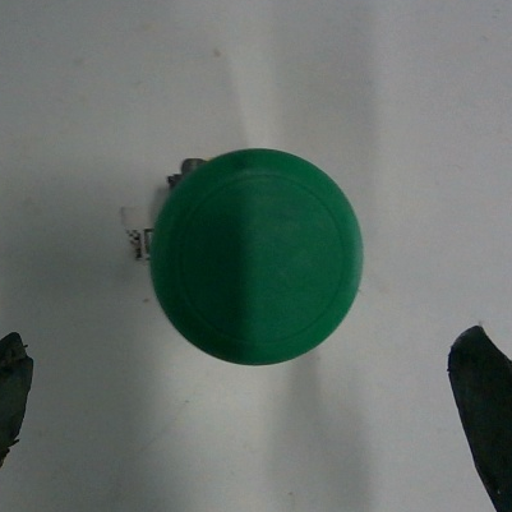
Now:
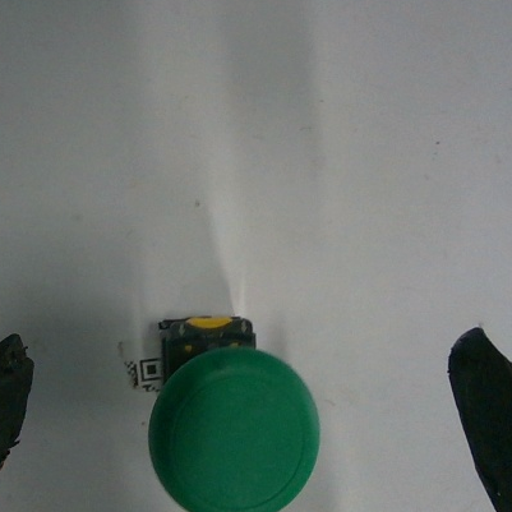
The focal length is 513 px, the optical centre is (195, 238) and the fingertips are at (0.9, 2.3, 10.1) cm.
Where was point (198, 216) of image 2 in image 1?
[217, 67]
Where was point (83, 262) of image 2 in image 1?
[84, 115]
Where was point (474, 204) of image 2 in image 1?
out of view
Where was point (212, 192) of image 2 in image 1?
[234, 40]
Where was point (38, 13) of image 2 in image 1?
out of view
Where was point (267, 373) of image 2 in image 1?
[302, 179]
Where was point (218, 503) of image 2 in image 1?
[234, 330]
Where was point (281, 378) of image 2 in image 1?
[320, 186]
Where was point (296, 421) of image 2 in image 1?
[337, 241]
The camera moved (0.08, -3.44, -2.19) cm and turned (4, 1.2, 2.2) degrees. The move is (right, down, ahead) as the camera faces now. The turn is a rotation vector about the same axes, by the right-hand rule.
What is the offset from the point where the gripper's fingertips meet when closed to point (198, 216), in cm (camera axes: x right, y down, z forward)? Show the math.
Same point in image 1: (217, 67)
Lens distortion: small
Without the rotation = (217, 67) rotated by (-4, -1.2, -2.2) degrees = (200, 106)
Parallax in y = 106 - 216 = -110 px
Pixels from centre = 106 - 238 = -132 px
Depth = (focal length · move down - pixels from centre · move ahead) / parallax = (513 · (-3.44) - (-132) · (-2.19)) / (-110) = (-1764.72 - 289.08) / (-110) = -2053.8 / (-110) = 18.7 cm
Right of the camera = (x - centre x) · depth / focal length = (198 - 195) · 18.7 / 513 = 0.1 cm
Down from the camera = (y - centre y) · depth / focal length = (216 - 238) · 18.7 / 513 = -0.8 cm
Offset = (right, down, depth) - fingertips = (0.1, -0.8, 18.7) - (0.9, 2.3, 10.1) = (-0.8, -3.1, 8.6) cm
Would the fingertips close on that exact spot? no
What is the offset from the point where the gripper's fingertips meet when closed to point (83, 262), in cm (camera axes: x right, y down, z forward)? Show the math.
Same point in image 1: (84, 115)
Lens distortion: small
Without the rotation = (84, 115) rotated by (-4, -1.2, -2.2) degrees = (70, 156)
Parallax in y = 156 - 262 = -106 px
Pixels from centre = 156 - 238 = -82 px
Depth = (focal length · move down - pixels from centre · move ahead) / parallax = (513 · (-3.44) - (-82) · (-2.19)) / (-106) = (-1764.72 - 179.58) / (-106) = -1944.3 / (-106) = 18.3 cm
Right of the camera = (x - centre x) · depth / focal length = (83 - 195) · 18.3 / 513 = -4.0 cm
Down from the camera = (y - centre y) · depth / focal length = (262 - 238) · 18.3 / 513 = 0.9 cm
Offset = (right, down, depth) - fingertips = (-4.0, 0.9, 18.3) - (0.9, 2.3, 10.1) = (-4.9, -1.4, 8.2) cm
Would the fingertips close on that exact spot? no
